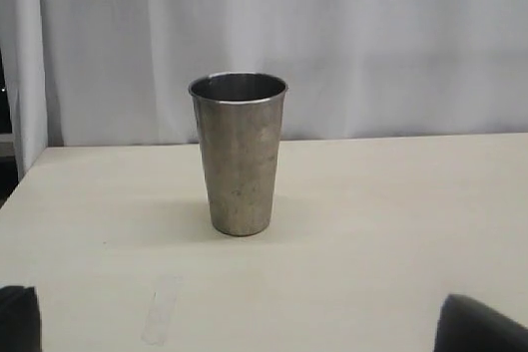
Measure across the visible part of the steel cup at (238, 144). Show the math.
Real span ≈ 15.9 cm
Opposite edges: (238, 73), (238, 236)
Apparent span = 236 - 73 = 163 px
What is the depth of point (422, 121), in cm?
68.6
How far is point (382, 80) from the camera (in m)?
0.652
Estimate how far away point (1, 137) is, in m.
0.778
